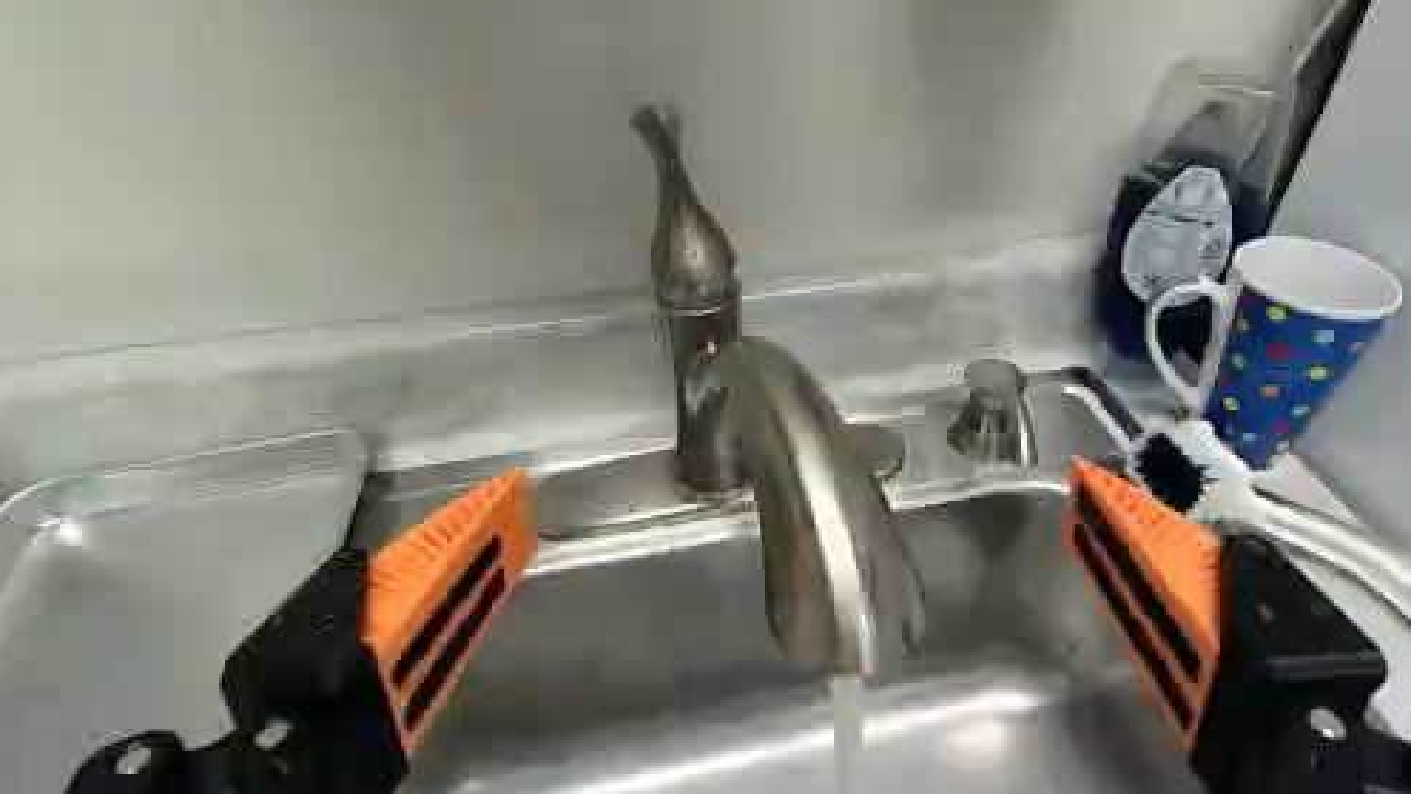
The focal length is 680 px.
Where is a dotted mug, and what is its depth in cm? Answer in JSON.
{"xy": [1307, 303], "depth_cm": 41.4}
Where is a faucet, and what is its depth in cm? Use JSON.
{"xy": [760, 425], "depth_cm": 24.3}
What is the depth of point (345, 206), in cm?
41.4
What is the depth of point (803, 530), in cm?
21.8
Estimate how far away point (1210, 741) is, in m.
0.118
